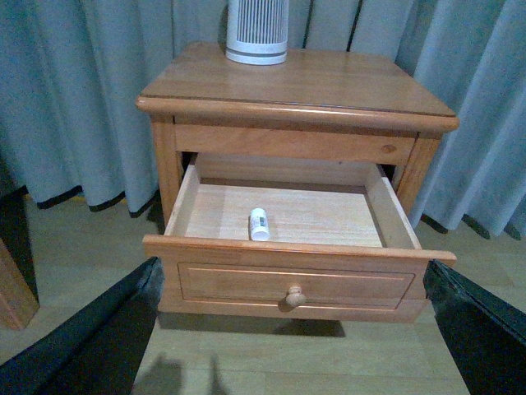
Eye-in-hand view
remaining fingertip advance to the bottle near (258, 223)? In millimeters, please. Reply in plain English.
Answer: For the fingertips to be even with the bottle near (258, 223), the arm must advance 357 mm.
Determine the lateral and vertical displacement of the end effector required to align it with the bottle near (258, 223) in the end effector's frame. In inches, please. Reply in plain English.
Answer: To center the bottle near (258, 223) on the tool axis, the gripper moves 0.6 in left and 8.7 in down.
